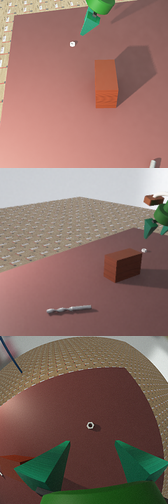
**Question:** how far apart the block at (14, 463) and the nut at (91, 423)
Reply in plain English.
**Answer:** Measured in 3D, the distance from the block at (14, 463) to the nut at (91, 423) is 0.212 m.

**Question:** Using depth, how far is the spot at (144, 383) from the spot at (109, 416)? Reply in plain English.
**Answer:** The actual distance between the spot at (144, 383) and the spot at (109, 416) is close to 1.988 m.

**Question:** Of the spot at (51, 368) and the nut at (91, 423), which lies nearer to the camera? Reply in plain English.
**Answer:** Comparing how far the spot at (51, 368) and the nut at (91, 423) are from the camera, the nearer is the nut at (91, 423).

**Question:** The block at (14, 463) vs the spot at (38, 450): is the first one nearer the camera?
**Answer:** yes

